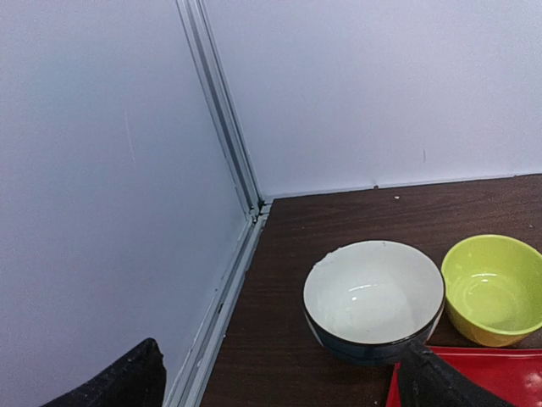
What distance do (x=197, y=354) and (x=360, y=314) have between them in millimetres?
176

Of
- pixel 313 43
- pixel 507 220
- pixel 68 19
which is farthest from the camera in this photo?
pixel 313 43

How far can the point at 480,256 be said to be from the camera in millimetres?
231

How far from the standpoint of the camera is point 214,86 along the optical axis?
41.4cm

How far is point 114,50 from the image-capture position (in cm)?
22.4

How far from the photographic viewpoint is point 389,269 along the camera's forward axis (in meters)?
0.243

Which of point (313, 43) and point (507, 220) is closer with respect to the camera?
point (507, 220)

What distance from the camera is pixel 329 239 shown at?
37.2 cm

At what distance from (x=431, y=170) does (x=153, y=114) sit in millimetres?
431

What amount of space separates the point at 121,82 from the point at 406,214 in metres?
0.389

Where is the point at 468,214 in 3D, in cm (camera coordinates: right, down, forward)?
(26.6, 0.3, 33.7)

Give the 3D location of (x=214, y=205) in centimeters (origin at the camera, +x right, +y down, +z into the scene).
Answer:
(-9.2, -1.0, 40.8)

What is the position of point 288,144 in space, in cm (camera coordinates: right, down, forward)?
(1.7, -11.4, 47.0)

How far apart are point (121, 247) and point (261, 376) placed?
172 mm

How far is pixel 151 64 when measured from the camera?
283 mm

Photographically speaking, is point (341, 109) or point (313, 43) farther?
point (341, 109)

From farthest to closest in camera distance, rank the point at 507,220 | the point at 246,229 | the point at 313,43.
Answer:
the point at 246,229 > the point at 313,43 > the point at 507,220

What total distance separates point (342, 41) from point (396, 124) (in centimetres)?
15.4

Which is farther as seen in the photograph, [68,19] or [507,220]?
[507,220]

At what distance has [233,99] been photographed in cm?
44.4

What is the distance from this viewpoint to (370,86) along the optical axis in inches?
15.43

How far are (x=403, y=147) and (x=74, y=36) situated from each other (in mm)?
465

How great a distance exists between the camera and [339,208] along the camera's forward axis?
428mm
